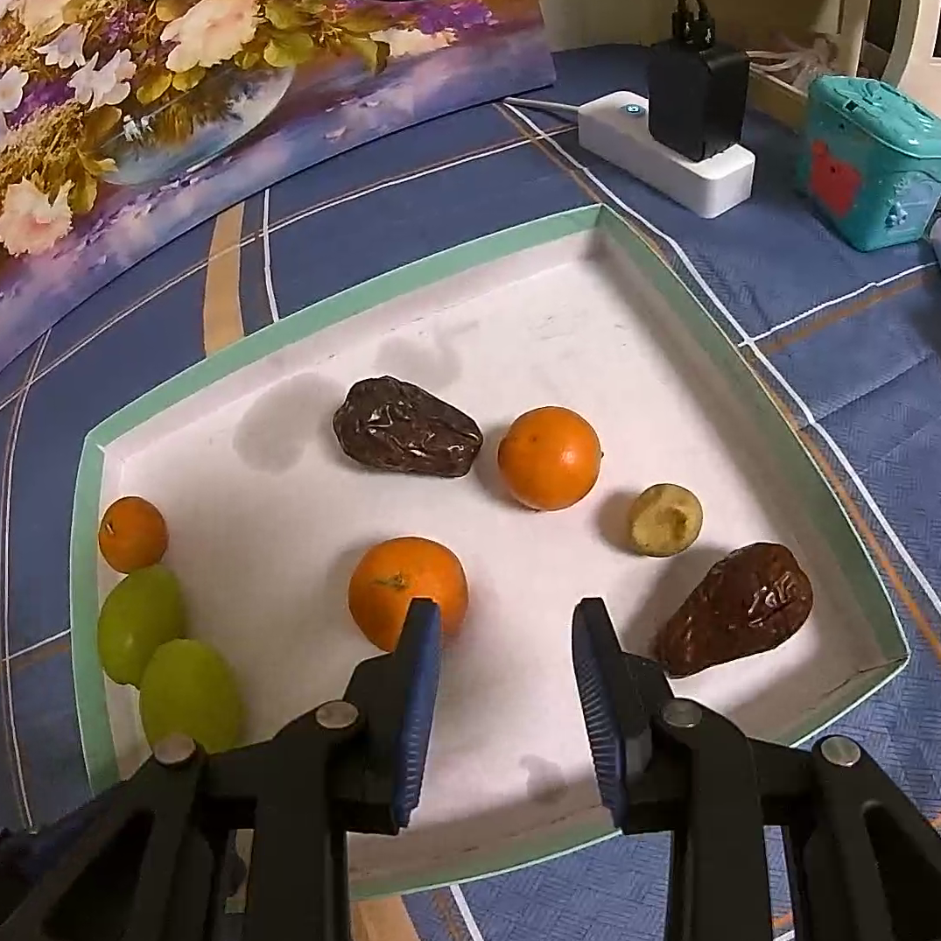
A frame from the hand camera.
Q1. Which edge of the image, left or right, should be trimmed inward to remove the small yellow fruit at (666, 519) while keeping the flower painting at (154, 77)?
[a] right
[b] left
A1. [a]

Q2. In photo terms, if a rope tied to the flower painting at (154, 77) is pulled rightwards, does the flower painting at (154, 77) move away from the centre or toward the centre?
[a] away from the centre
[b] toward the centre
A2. [b]

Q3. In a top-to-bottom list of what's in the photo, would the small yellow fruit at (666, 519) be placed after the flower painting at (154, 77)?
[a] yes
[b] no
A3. [a]

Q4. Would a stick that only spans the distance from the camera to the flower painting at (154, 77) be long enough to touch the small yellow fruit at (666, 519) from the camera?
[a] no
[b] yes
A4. [b]

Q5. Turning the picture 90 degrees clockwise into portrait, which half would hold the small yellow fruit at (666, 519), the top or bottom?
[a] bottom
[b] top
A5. [a]

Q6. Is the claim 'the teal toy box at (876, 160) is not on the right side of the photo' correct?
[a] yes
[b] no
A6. [b]

